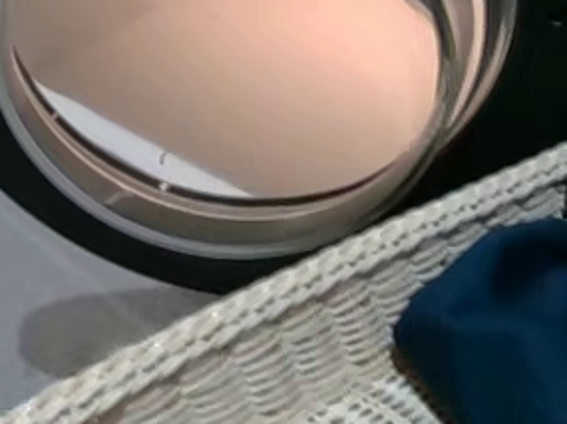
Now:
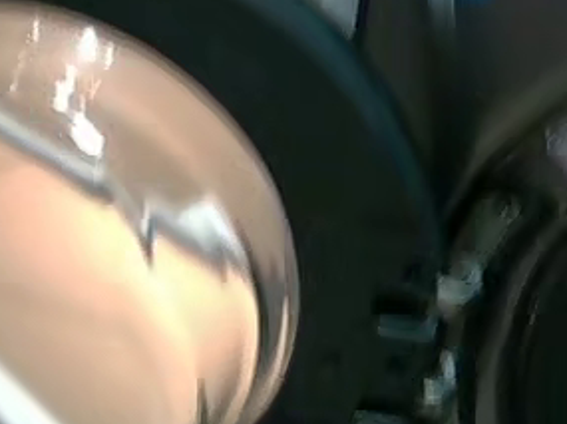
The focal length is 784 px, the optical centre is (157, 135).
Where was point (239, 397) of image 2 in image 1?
[469, 76]
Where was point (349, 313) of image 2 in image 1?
out of view
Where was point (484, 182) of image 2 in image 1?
out of view
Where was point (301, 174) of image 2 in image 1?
out of view
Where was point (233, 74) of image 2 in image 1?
out of view
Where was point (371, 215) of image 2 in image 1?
out of view
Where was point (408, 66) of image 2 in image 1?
out of view
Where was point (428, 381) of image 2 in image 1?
out of view
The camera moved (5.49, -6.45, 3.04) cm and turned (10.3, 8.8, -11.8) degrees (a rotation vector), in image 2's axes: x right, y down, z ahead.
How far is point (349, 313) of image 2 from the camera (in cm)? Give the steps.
Match in image 1: out of view, so can't triangulate
Depth by eye ≈ 38.8 cm
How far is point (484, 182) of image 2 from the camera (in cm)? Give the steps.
Match in image 1: out of view, so can't triangulate
Depth by eye ≈ 38.7 cm
